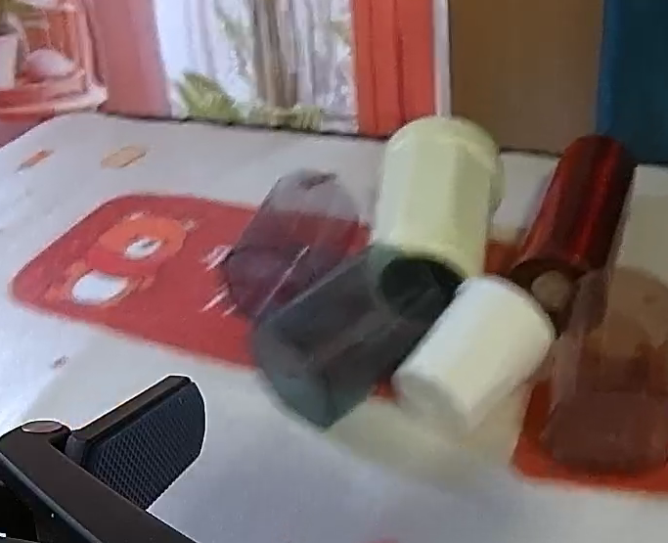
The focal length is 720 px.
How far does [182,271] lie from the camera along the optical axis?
0.523 metres

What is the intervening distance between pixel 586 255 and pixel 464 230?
7.2cm

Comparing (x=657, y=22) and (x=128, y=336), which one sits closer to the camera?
(x=128, y=336)

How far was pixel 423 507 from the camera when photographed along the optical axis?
0.330m

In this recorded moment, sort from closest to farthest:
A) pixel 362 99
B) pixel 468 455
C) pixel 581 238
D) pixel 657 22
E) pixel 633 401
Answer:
pixel 633 401
pixel 468 455
pixel 581 238
pixel 657 22
pixel 362 99

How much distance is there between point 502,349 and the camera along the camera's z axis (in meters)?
0.349

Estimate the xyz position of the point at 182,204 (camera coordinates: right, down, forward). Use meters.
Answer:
(-0.130, -0.055, 0.613)

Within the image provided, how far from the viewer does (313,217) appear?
1.500 feet

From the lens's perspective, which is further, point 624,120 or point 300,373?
point 624,120

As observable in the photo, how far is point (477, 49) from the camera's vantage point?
0.786 m

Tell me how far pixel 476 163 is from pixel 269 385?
0.197 m

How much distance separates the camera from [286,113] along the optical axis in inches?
36.84

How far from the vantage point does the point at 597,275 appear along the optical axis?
379 millimetres

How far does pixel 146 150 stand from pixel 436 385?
479 mm

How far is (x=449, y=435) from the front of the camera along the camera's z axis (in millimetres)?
361

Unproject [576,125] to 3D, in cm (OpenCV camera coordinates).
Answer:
(24.2, -14.6, 69.5)

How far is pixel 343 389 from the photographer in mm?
361

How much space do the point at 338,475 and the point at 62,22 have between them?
2.777 ft

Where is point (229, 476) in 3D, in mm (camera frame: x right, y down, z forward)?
(-55, 104, 359)

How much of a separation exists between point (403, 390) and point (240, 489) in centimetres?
9.7

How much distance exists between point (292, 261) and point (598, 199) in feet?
0.648

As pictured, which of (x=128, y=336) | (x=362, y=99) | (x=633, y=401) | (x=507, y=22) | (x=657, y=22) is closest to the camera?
(x=633, y=401)

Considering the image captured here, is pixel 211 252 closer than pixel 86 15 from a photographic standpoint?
Yes
